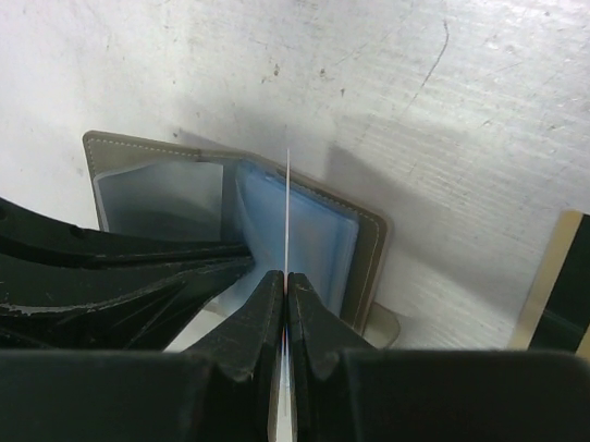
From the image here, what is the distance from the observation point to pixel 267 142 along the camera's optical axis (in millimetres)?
194

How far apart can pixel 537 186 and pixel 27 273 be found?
16.5 cm

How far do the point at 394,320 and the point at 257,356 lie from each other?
0.12 m

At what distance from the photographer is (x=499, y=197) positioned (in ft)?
0.45

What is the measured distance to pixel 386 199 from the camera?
16.3 centimetres

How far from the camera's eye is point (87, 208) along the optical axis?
0.35 m

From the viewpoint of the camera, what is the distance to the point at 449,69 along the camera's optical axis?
13.4cm

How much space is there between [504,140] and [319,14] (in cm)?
8.0

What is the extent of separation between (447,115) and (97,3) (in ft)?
0.72

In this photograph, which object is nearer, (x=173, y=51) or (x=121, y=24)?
(x=173, y=51)

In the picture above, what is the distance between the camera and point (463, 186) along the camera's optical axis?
14.2cm

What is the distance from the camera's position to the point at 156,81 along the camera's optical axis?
235 mm

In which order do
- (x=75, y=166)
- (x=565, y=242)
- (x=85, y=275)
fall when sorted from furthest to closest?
1. (x=75, y=166)
2. (x=85, y=275)
3. (x=565, y=242)

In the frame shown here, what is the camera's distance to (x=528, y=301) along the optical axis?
139 millimetres

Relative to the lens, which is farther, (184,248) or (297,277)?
(184,248)

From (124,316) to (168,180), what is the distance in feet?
0.22

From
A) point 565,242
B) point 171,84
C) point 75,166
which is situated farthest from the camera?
point 75,166

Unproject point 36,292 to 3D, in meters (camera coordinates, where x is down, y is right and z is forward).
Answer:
(0.024, -0.085, 0.140)

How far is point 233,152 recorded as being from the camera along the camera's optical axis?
21.2 centimetres

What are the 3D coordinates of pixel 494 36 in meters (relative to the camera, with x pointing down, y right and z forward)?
(-0.053, 0.057, 0.123)

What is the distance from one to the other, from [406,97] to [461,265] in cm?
6.2

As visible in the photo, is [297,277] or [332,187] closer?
[297,277]

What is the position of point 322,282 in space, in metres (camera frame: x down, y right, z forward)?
(0.028, 0.013, 0.195)
